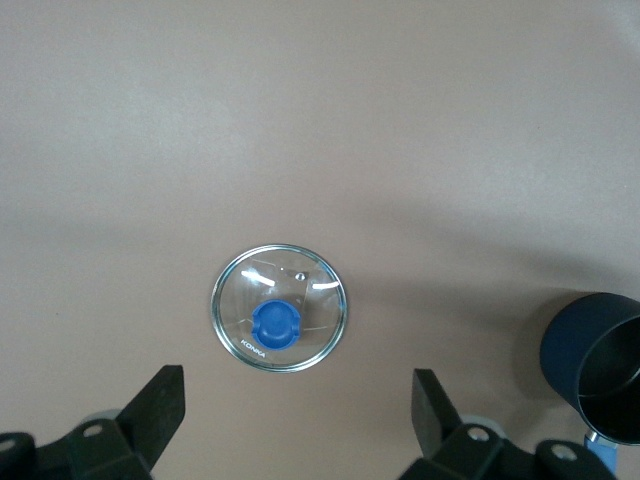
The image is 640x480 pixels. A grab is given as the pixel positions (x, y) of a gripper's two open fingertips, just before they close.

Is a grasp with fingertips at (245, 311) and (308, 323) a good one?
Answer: Yes

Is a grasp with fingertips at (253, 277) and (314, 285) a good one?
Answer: No

